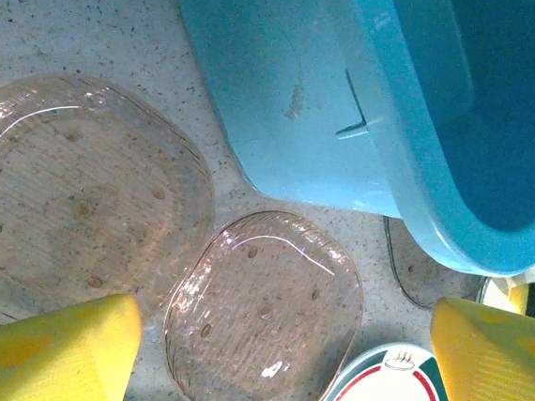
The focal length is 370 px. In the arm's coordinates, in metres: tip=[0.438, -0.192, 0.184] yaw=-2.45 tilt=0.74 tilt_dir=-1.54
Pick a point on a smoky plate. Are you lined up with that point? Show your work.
Smoky plate: pixel (260, 305)
Spot straight below the gripper: (162, 254)
Error right in the image ≈ 0.071 m
Error up in the image ≈ -0.041 m
Image right, in the arm's axes = (cos(yaw), sin(yaw)) = (cos(-2.45), sin(-2.45)) = (-0.770, -0.638)
Image up, in the arm's axes = (-sin(yaw), cos(yaw)) = (0.638, -0.770)
Move = error right · image right + error up · image up = 0.071 · (-0.770, -0.638) + (-0.041) · (0.638, -0.770) = (-0.081, -0.014) m
New position = tip + move = (0.438, -0.192) + (-0.081, -0.014) = (0.357, -0.206) m
Length of the move = √((-0.081)² + (-0.014)²) = 0.082 m
Lined up (within 0.02 m)? 0.082 ≥ 0.02, so no
